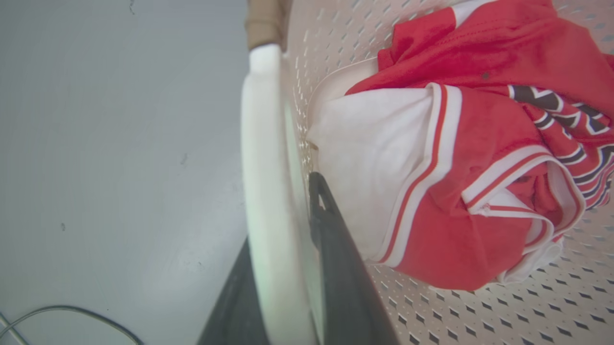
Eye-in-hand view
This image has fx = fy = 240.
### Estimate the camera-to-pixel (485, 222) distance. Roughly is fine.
Around 7 in.

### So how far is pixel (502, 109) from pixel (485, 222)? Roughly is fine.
Around 3 in.

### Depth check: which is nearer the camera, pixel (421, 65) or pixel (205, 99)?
Pixel (421, 65).

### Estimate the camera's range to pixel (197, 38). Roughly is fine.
Around 11 in.

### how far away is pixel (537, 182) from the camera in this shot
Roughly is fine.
Around 7 in.

